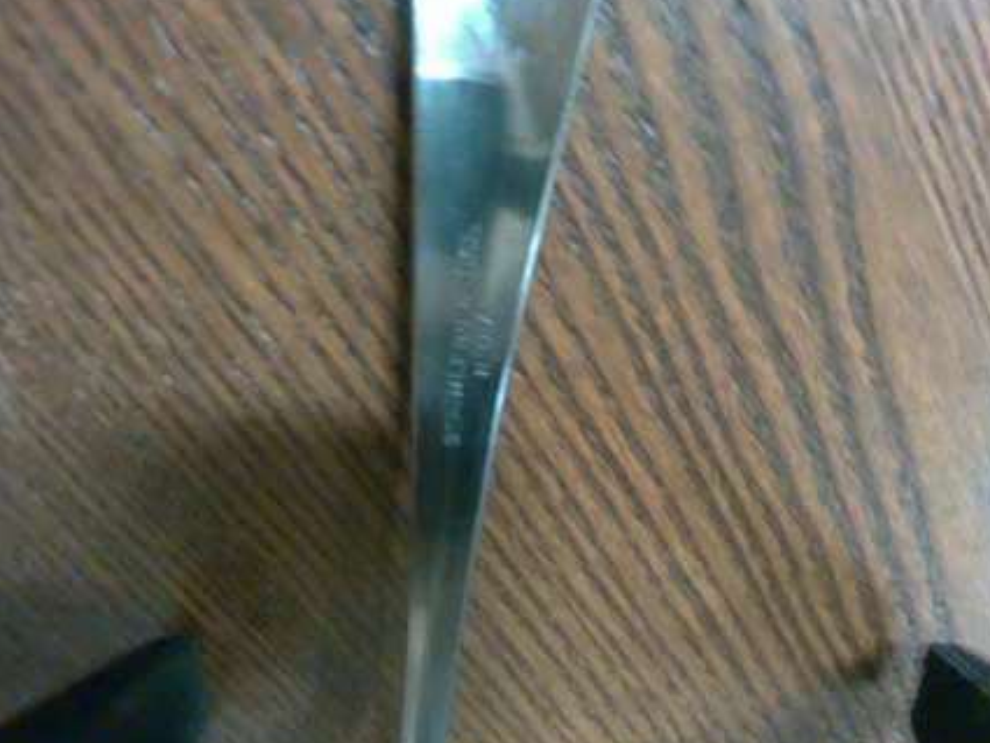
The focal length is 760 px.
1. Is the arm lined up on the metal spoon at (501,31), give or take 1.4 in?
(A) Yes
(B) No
B
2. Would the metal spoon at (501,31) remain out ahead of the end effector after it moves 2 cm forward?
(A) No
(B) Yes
A
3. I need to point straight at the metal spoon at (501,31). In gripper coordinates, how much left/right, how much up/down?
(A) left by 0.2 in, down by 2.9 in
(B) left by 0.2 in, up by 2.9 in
B
